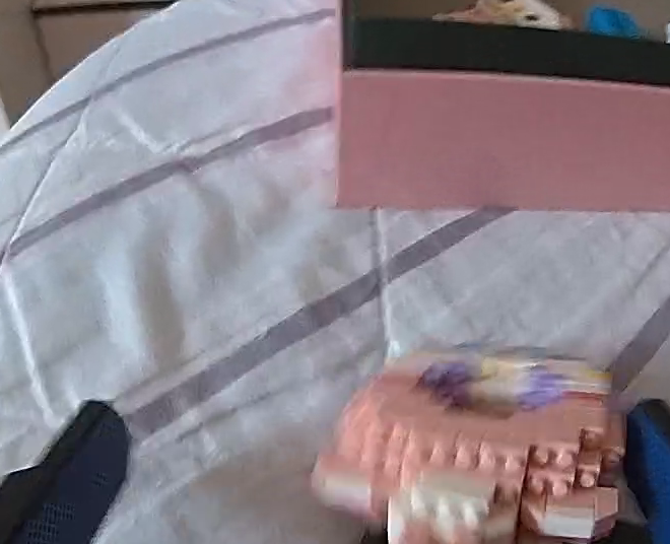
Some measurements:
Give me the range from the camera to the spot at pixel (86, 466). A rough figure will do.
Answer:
9 cm.
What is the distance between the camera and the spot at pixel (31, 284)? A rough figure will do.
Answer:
15 cm.
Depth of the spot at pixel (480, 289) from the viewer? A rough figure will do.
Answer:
16 cm.
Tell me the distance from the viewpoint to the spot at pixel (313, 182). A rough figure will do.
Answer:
18 cm.
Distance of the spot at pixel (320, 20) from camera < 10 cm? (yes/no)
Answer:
No.
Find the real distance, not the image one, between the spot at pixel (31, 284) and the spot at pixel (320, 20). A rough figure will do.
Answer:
17 cm.
